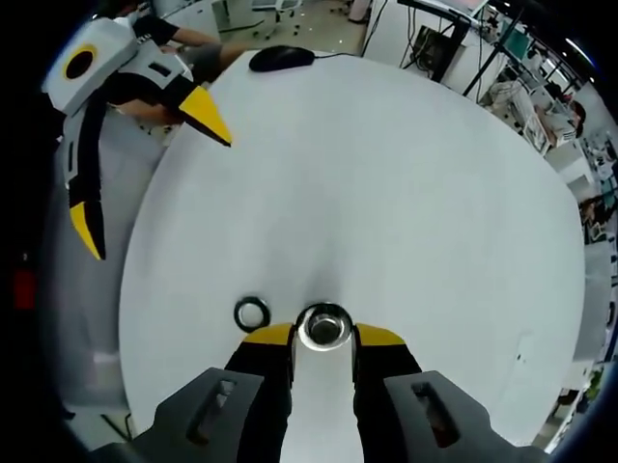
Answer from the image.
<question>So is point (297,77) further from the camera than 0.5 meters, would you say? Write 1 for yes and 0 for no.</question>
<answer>0</answer>
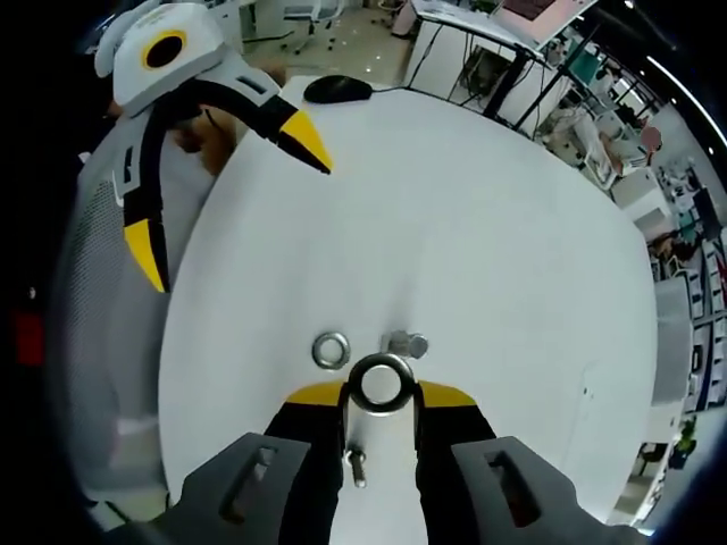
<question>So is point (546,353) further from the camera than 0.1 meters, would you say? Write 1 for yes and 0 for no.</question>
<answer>1</answer>
